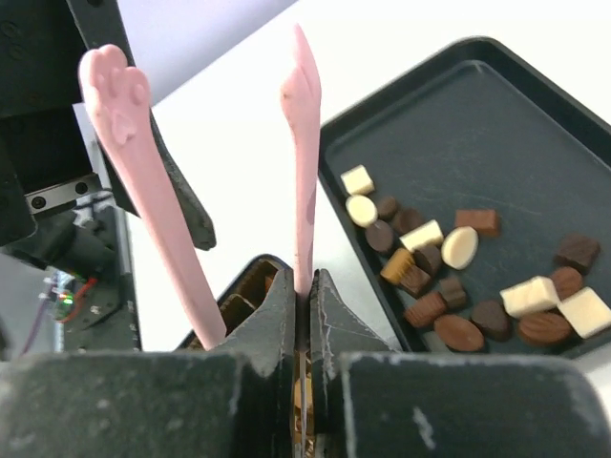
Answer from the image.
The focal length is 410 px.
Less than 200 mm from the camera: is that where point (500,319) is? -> no
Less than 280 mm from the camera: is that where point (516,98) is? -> no
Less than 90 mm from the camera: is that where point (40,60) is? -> no
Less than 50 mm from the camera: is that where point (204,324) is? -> no
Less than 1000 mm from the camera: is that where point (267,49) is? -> yes
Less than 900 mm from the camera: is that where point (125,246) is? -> yes
